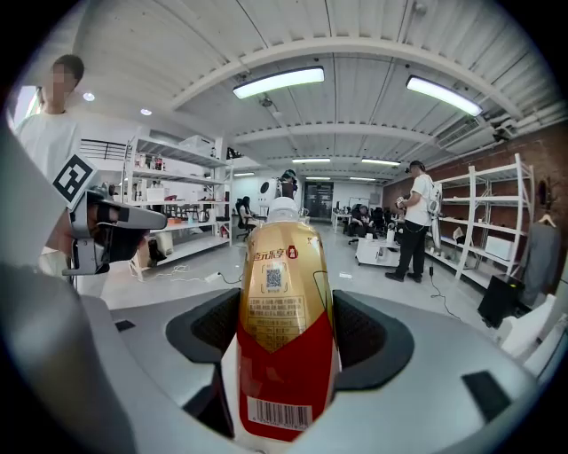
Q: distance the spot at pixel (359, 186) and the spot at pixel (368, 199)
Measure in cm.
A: 63.6 cm.
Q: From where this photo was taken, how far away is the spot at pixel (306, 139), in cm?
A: 336.2 cm.
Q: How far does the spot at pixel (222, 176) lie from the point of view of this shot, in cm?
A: 301.8 cm.
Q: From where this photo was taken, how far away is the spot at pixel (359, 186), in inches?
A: 189.8 in.
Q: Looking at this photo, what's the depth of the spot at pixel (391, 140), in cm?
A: 258.0 cm.
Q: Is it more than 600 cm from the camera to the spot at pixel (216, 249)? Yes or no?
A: No.
